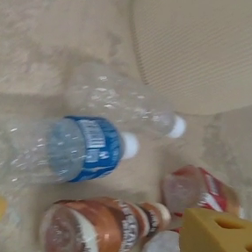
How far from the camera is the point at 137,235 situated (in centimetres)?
34.3

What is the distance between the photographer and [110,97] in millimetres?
377

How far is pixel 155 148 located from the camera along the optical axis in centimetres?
48.0

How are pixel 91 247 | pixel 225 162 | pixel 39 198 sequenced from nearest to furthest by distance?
pixel 91 247 → pixel 39 198 → pixel 225 162

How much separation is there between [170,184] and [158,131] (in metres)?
0.078

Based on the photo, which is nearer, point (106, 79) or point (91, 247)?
point (91, 247)

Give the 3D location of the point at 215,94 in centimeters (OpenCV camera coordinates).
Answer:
(11.5, -4.2, 47.0)

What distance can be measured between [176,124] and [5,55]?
0.225 metres

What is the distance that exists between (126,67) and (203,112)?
13.9 cm

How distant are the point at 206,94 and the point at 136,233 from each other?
0.219 m

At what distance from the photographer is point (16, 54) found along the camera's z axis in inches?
13.95

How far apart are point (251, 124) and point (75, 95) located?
437 mm

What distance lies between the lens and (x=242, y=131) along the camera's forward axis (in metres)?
0.667

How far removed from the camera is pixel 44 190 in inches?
13.36

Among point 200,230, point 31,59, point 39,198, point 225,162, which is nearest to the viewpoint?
point 200,230

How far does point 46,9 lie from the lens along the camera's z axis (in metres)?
0.402

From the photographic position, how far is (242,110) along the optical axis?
0.689 meters

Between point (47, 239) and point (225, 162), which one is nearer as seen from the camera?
point (47, 239)

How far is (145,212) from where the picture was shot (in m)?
0.380

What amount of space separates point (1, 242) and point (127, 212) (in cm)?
11.9

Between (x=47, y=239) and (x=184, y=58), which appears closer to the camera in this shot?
(x=47, y=239)

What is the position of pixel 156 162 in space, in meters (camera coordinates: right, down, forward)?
(0.039, 0.048, 0.474)

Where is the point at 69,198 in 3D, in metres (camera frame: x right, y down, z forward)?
(-0.060, 0.076, 0.357)
